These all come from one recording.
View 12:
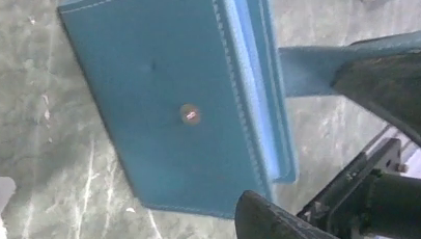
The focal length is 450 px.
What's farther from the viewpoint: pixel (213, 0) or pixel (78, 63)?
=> Pixel (78, 63).
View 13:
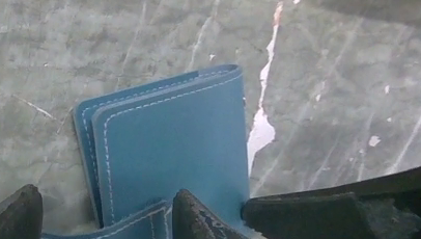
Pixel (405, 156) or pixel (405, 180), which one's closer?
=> Pixel (405, 180).
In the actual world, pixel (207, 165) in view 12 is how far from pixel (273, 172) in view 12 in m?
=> About 0.026 metres.
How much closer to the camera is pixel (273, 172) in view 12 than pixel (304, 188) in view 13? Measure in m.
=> 0.062 metres.
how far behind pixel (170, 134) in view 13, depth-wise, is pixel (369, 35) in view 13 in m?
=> About 0.080 metres.
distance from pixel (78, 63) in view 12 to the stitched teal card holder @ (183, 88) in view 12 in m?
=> About 0.051 metres.
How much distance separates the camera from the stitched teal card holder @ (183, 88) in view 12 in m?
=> About 0.173 metres.
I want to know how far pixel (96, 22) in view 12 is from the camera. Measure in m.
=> About 0.174 metres.
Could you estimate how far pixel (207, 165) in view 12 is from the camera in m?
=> About 0.187 metres.
